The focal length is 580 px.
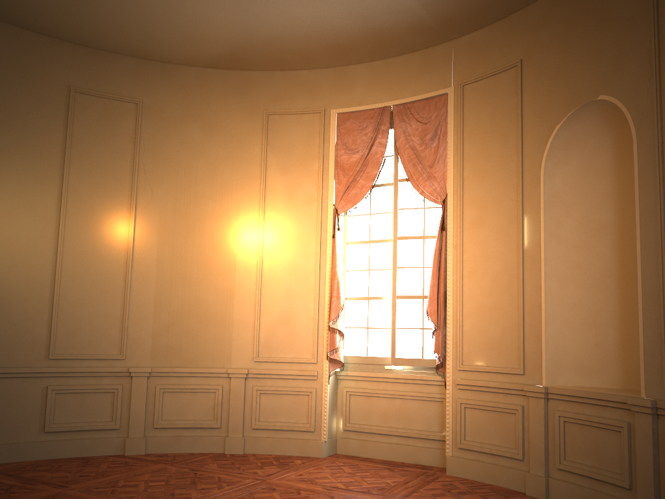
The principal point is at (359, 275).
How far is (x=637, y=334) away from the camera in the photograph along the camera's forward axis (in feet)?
14.8

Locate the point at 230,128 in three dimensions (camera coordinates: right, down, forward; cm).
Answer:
(-146, -167, 651)

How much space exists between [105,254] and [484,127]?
4072 mm

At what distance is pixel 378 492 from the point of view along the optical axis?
468cm

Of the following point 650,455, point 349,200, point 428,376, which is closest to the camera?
point 650,455

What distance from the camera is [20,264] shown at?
18.5 ft

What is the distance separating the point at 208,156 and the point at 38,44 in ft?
6.47

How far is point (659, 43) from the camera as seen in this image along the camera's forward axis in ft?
12.8

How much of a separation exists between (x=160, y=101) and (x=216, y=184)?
3.60 ft

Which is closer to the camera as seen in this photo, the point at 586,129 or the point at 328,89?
the point at 586,129

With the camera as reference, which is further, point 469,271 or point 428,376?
point 428,376

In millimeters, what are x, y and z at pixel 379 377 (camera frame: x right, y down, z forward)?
(216, 1073, 6078)

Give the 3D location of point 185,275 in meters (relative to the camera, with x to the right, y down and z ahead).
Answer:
(-1.89, 0.00, 6.28)

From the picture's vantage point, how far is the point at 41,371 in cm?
563

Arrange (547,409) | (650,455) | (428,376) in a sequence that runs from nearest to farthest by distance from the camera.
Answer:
(650,455)
(547,409)
(428,376)

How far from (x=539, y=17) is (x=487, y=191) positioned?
5.18 ft

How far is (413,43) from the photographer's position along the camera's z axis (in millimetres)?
5919

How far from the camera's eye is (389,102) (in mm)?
6150

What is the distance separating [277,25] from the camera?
563 cm

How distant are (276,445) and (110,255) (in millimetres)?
2659

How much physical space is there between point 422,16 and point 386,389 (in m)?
3.70

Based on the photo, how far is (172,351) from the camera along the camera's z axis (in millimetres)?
6169

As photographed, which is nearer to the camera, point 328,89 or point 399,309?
point 399,309
